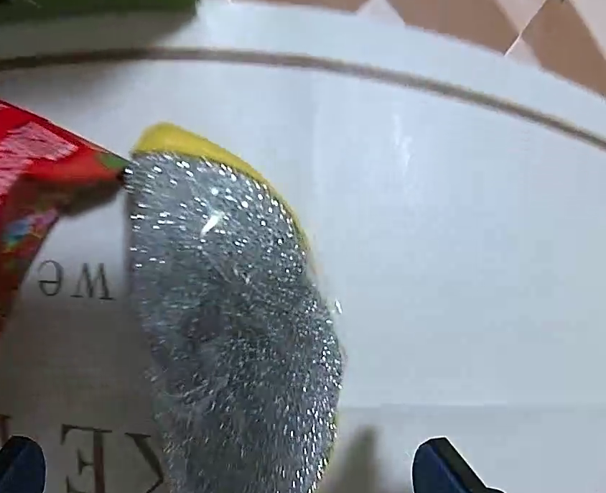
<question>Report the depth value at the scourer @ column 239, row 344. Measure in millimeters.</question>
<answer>That's 122 millimeters.</answer>
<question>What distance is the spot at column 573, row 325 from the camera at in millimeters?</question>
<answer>164 millimeters or so.</answer>
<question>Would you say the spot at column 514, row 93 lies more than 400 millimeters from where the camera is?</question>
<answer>Nope.</answer>
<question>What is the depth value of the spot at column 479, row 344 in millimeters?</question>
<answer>156 millimeters.</answer>
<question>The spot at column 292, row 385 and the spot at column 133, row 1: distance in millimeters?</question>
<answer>Best guess: 135 millimeters.</answer>
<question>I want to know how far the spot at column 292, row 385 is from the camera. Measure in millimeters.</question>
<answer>The camera is 124 millimeters from the spot at column 292, row 385.</answer>
